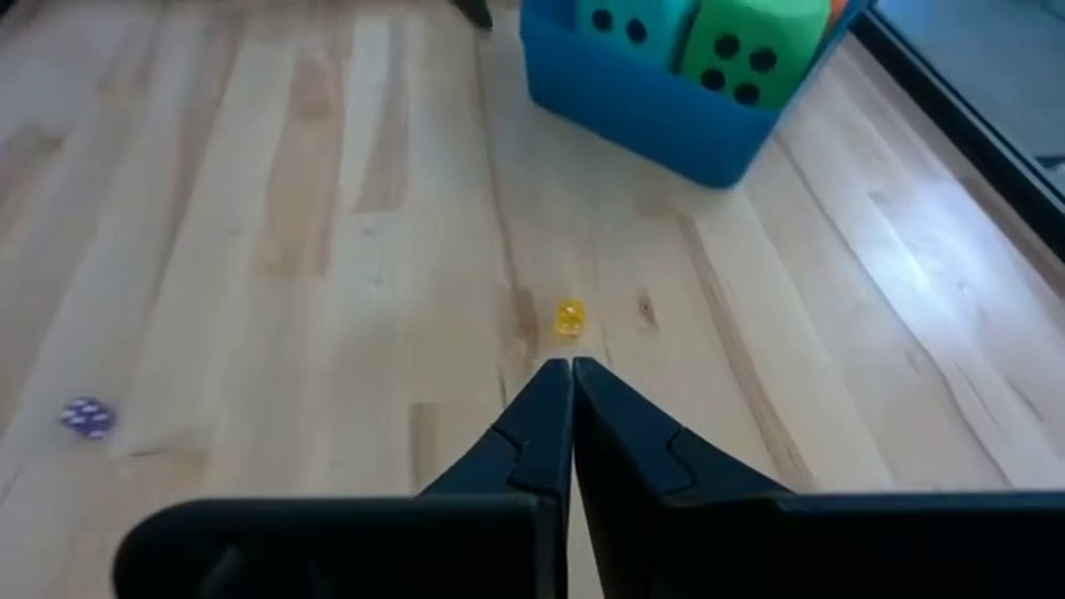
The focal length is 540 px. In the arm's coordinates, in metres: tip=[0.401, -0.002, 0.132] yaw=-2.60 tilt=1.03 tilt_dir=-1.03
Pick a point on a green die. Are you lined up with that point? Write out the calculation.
Green die: pixel (751, 40)
Where the gripper would land if lowered straight down: (552, 557)
Offset right in the picture ≈ 0.131 m
Offset up in the picture ≈ 0.293 m
Picture right, in the arm's axes = (cos(yaw), sin(yaw)) = (cos(-2.60), sin(-2.60)) = (-0.857, -0.516)
Picture up, in the arm's axes = (-sin(yaw), cos(yaw)) = (0.516, -0.857)
Move = offset right * picture right + offset up * picture up = 0.131 * (-0.857, -0.516) + 0.293 * (0.516, -0.857) = (0.039, -0.319) m
New position = tip + move = (0.401, -0.002) + (0.039, -0.319) = (0.440, -0.321) m
Length of the move = sqrt(0.039^2 + (-0.319)^2) = 0.321 m
Lined up (within 0.02 m)? 0.321 >= 0.02, so no
